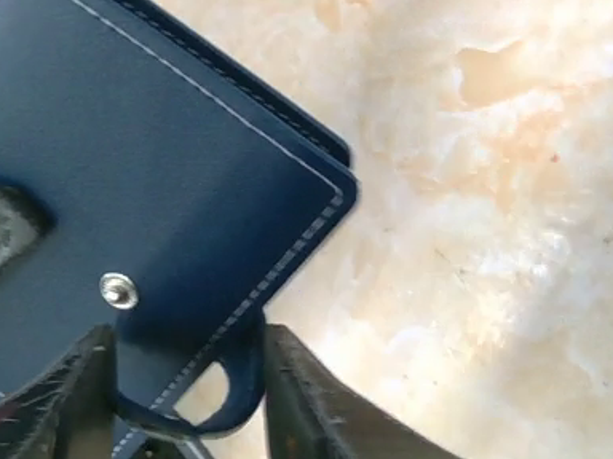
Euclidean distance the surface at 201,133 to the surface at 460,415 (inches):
8
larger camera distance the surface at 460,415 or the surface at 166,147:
surface at 460,415
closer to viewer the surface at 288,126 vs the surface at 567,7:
surface at 288,126
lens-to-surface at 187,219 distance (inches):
5
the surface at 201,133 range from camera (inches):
5
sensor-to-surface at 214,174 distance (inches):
5
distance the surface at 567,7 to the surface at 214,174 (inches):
9
